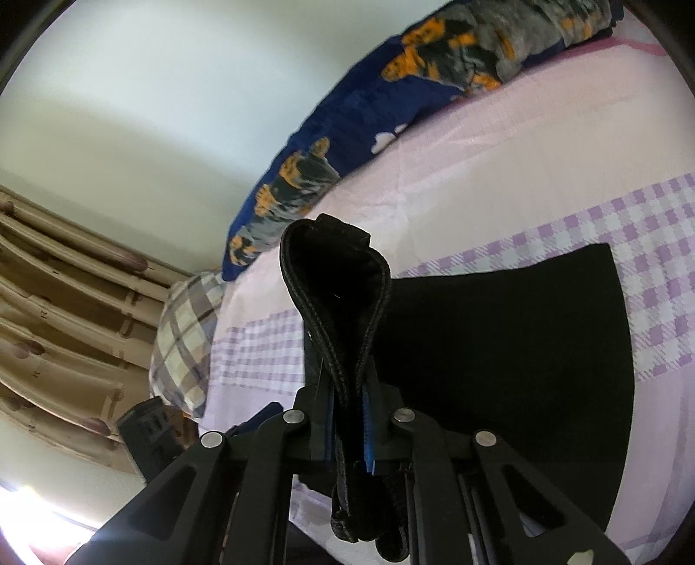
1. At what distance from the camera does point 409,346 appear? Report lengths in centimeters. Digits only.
22.7
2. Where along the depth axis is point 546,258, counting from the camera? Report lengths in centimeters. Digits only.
16.6
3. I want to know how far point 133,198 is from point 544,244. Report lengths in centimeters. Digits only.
104.0
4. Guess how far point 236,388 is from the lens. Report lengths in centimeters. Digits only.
49.2
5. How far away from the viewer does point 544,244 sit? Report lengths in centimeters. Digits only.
16.9
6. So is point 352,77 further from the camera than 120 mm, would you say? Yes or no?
yes
